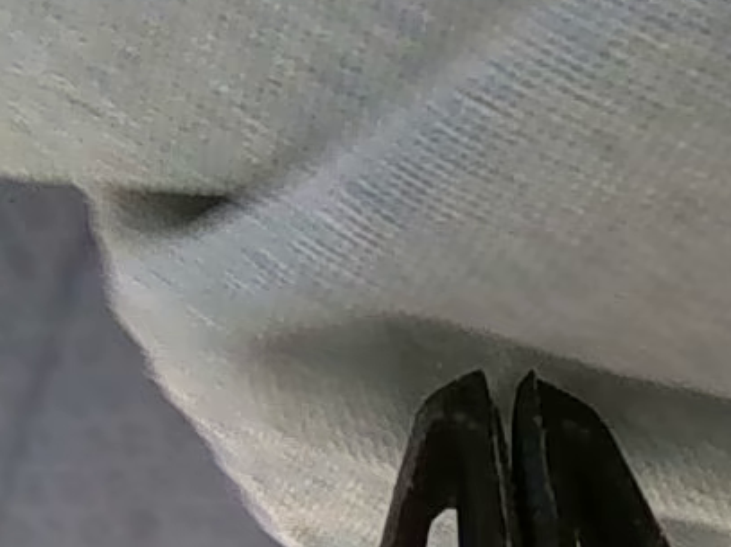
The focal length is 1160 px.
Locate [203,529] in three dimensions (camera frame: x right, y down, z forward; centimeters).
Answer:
(-3.0, 4.7, 20.9)

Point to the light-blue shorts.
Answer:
[686,42]

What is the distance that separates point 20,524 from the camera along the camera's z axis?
220 mm

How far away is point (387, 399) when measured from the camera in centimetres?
14.4

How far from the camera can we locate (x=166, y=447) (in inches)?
8.19

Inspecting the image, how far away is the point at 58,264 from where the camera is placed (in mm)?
207

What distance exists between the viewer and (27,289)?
0.685 feet

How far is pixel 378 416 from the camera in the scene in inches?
5.72

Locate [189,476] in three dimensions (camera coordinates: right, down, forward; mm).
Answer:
(-32, 37, 208)

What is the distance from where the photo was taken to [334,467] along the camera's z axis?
0.499 ft

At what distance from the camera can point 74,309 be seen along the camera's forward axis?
0.208 m
